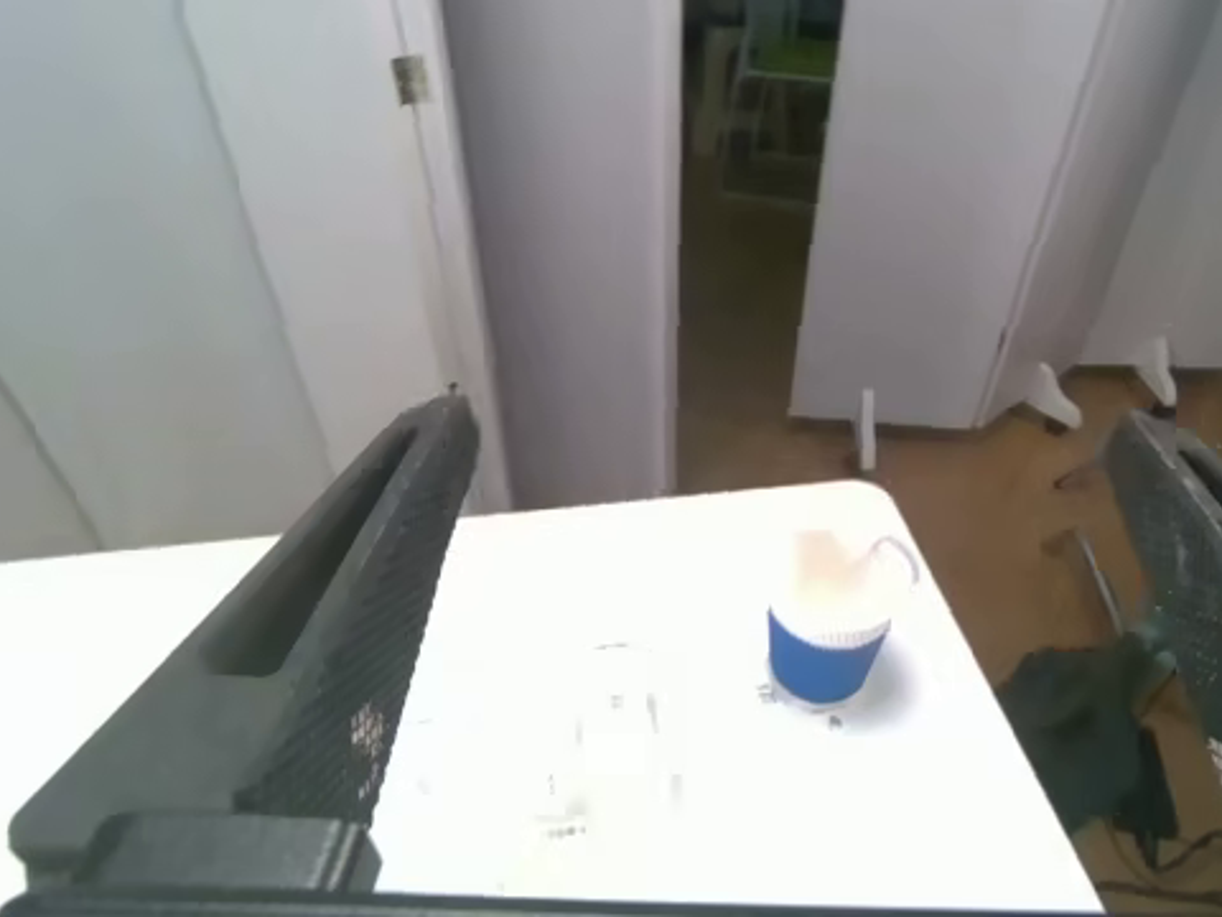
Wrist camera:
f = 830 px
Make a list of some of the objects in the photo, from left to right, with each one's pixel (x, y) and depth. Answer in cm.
1. clear plastic object: [609, 801], 43.0 cm
2. blue and white cup: [831, 620], 42.6 cm

